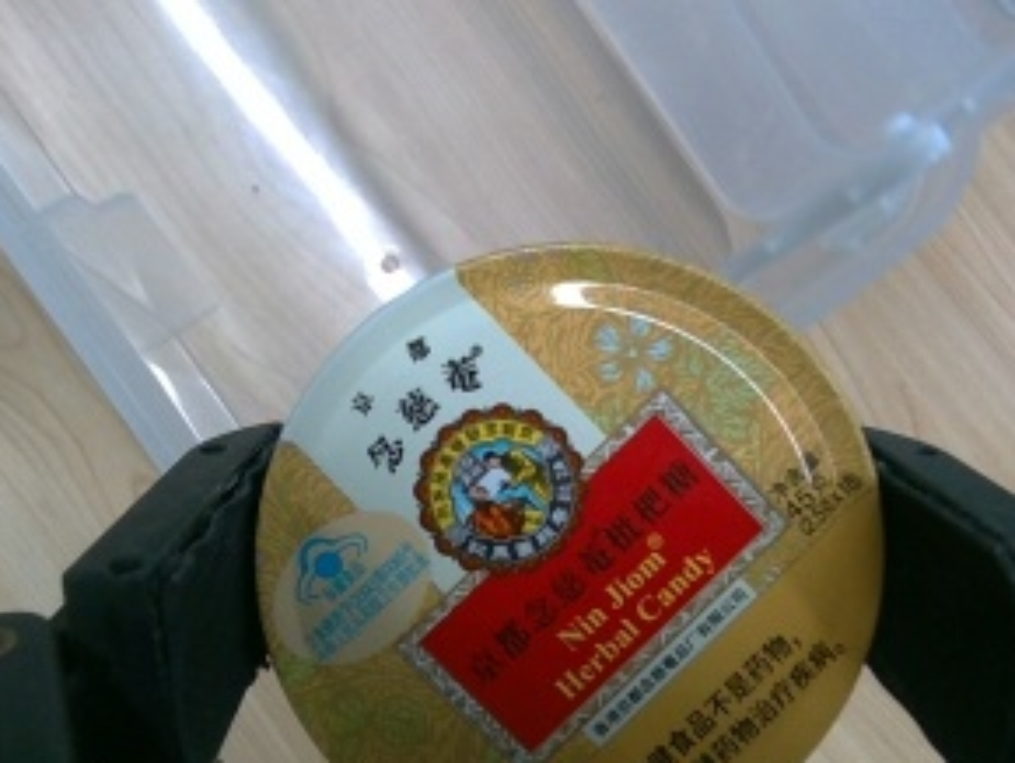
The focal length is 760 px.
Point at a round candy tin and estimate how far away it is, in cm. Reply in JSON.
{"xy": [568, 533], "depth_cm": 7.6}
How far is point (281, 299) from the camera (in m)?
0.24
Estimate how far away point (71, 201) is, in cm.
23.2
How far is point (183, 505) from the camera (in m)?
0.08
